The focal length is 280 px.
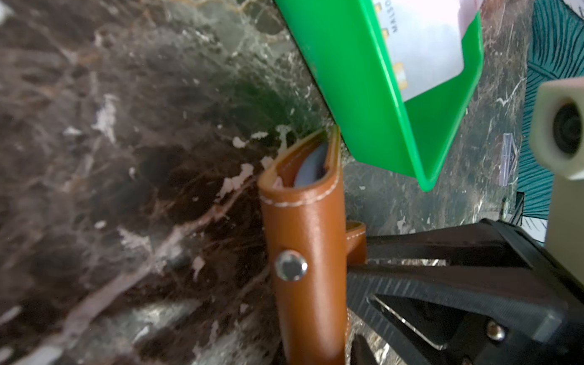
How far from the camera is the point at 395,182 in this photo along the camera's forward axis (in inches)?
7.08

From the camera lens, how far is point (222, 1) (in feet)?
0.302

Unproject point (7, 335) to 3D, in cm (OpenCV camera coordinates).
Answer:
(-6.3, 3.2, 6.9)

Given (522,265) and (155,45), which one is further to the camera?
(522,265)

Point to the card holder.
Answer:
(305,226)

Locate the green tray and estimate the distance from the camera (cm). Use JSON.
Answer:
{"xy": [341, 47], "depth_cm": 9.2}

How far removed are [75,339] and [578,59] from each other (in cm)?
70.9

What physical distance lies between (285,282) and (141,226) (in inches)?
1.84

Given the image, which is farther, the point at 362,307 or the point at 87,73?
the point at 362,307

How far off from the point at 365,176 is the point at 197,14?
0.346ft

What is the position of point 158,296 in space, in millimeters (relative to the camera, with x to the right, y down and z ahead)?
(-40, 32, 89)

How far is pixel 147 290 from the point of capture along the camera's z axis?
87 millimetres

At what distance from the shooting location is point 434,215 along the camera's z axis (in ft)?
0.759

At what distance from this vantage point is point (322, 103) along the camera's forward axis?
0.126 m

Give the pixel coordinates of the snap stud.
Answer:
(291, 266)

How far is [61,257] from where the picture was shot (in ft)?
0.242

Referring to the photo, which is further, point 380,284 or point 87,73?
point 380,284

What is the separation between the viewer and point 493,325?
100mm

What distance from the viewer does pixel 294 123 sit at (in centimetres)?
11.7

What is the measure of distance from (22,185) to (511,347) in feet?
0.507
